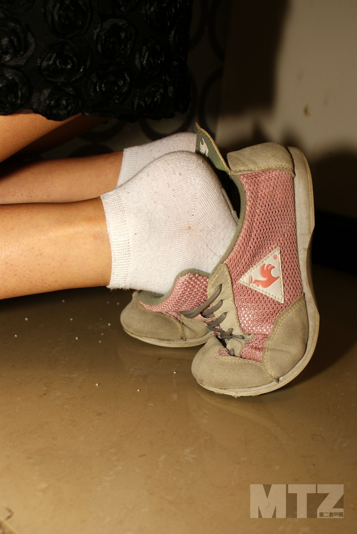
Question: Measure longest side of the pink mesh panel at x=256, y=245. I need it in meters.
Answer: 0.171

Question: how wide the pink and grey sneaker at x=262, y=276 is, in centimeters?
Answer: 8.9

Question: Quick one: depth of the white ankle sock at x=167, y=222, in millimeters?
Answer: 605

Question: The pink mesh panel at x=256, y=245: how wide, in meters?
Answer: 0.058

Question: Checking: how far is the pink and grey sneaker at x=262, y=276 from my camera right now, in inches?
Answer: 24.9

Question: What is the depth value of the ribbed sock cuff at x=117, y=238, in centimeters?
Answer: 58.9

